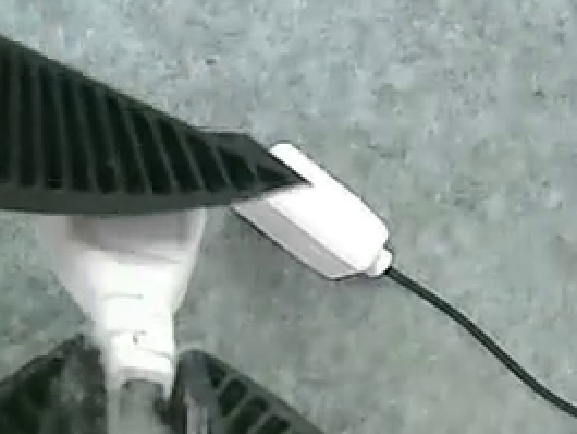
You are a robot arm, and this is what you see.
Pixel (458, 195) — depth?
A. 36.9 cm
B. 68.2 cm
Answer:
A.
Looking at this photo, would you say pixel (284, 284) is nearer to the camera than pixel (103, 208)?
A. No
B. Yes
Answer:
A.
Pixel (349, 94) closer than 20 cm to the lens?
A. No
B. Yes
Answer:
A.
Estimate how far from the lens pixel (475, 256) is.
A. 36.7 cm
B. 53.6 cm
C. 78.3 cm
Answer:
A.
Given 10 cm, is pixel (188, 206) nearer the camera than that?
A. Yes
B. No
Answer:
B.
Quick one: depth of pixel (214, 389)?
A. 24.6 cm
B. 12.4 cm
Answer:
B.
